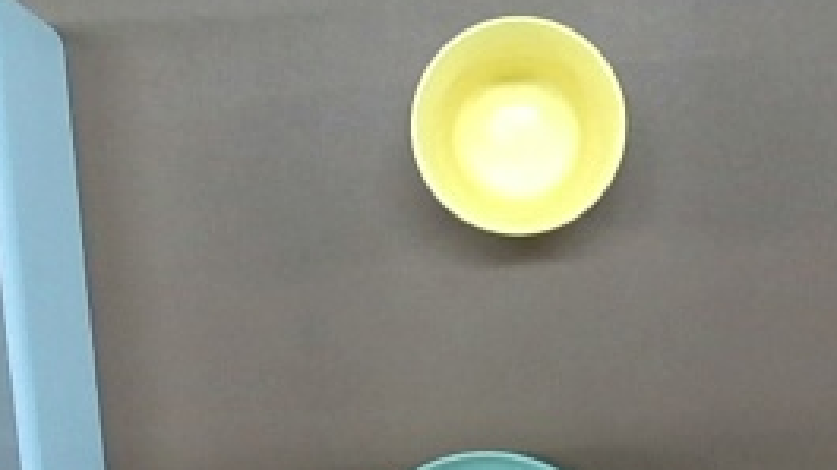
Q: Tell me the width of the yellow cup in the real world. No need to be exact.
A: 8 centimetres
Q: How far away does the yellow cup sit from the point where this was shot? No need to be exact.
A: 51 centimetres
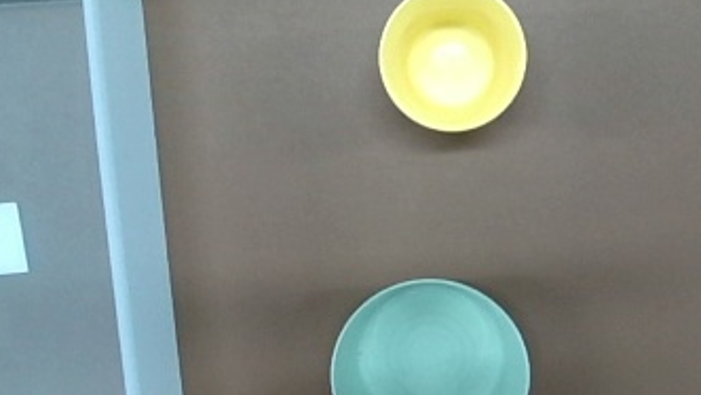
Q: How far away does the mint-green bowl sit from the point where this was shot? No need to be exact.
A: 54 centimetres
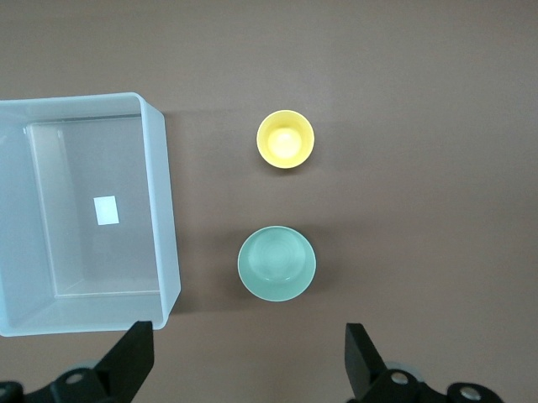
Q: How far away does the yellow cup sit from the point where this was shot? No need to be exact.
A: 51 centimetres
